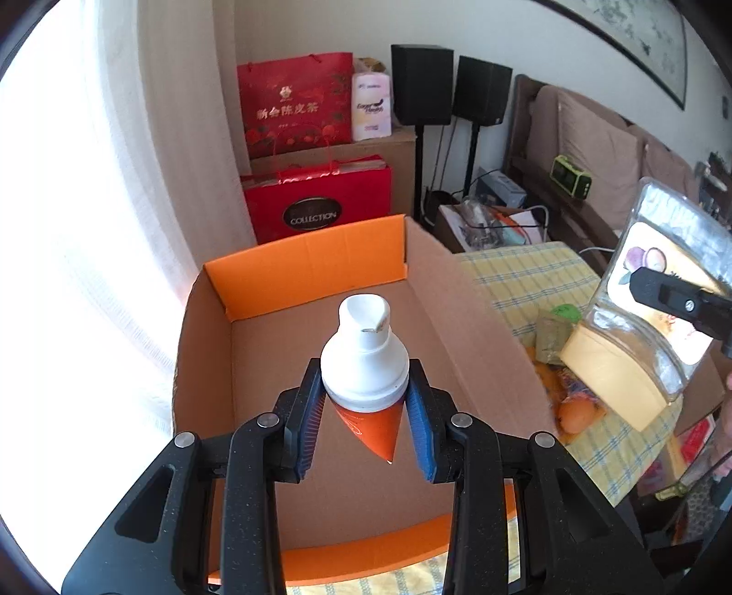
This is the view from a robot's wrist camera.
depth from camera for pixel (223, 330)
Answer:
29.6cm
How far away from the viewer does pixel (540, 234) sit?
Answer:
74.0cm
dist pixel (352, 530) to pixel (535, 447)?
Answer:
19.7cm
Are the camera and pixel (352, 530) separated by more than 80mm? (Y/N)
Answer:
Y
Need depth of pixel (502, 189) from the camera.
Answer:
86.5cm
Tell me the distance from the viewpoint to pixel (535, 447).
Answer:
6.0cm
